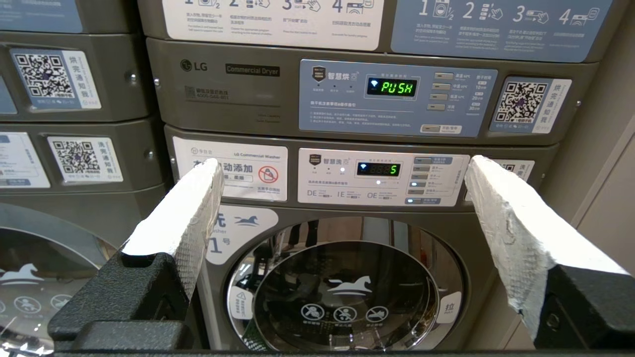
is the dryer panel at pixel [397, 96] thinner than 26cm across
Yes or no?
yes
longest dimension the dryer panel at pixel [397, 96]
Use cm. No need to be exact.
roughly 64cm
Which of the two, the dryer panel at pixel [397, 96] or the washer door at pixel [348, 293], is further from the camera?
the washer door
